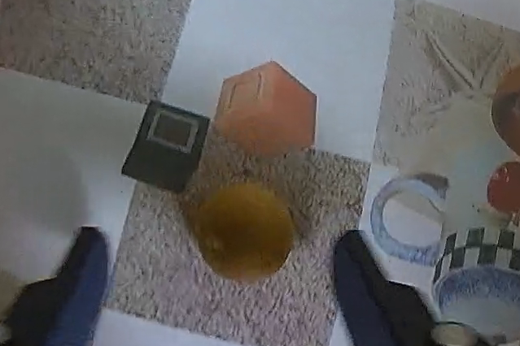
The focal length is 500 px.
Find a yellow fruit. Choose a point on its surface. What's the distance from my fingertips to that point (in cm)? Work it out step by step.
Where the fingertips would meet: pixel (215, 236), depth: about 13.1 cm
Yellow fruit: pixel (244, 234), depth: about 12.2 cm
Ahead = object depth - fingertip depth = 12.2 - 13.1 = -0.9 cm
Right of the fingertips: about 0.7 cm
Down from the fingertips: about -0.3 cm
Straight-line distance = sqrt(ahead^2 + right^2 + down^2) = sqrt((-0.9)^2 + 0.7^2 + (-0.3)^2) = 1.2 cm
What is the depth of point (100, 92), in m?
0.15
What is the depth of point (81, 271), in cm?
9.7
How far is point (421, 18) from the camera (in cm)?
16.1
